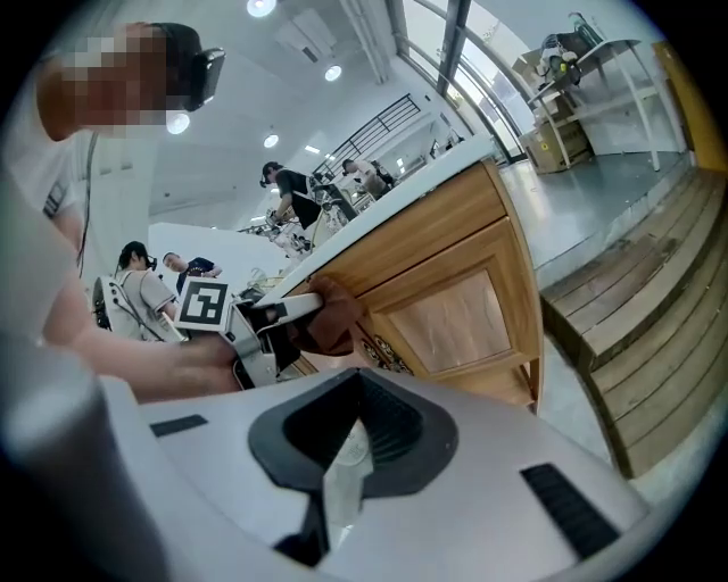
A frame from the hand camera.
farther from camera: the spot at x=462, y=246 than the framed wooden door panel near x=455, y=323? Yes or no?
No

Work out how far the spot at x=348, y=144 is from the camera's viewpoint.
Somewhere near 487.1 centimetres.

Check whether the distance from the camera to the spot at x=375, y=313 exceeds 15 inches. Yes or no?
No

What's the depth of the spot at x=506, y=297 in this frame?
Estimated at 21.0 centimetres.

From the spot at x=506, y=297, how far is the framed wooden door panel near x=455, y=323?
roughly 9.0 centimetres

